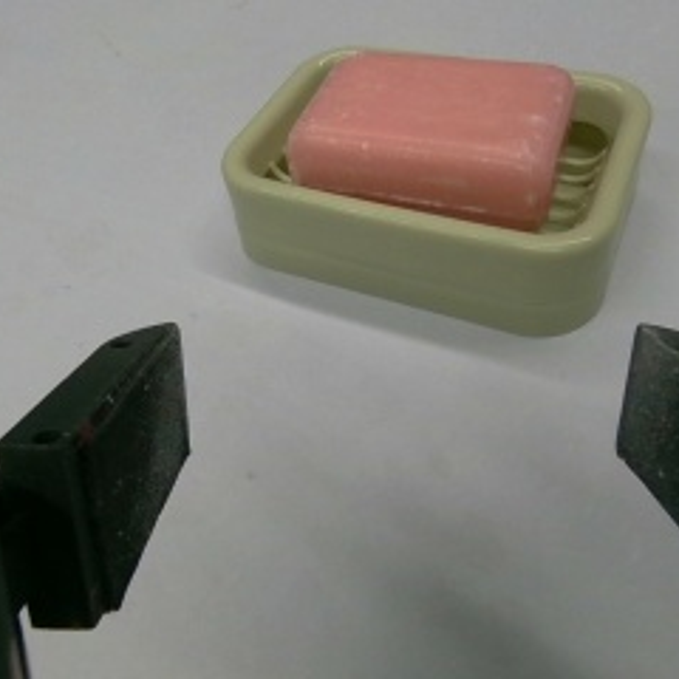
* **real length of the soap:** 7.4 cm.
* **the soap depth value:** 17.2 cm.
